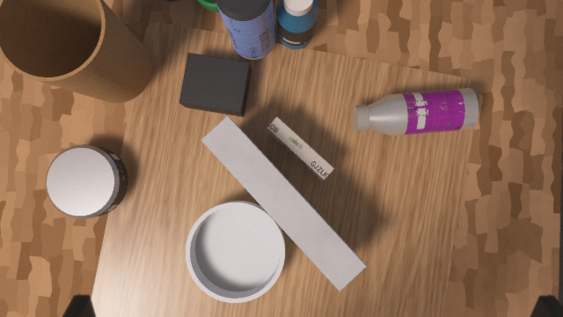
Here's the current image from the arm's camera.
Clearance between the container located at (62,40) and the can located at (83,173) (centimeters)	5.4cm
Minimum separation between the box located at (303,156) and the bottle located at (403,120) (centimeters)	5.2cm
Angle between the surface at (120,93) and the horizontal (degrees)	87 degrees
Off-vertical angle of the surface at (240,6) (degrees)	90 degrees
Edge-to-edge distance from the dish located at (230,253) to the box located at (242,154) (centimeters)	0.6cm
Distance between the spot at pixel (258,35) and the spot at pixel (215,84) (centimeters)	8.1cm
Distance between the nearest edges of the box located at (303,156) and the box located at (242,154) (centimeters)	2.2cm
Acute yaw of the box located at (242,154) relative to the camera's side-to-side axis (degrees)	47 degrees
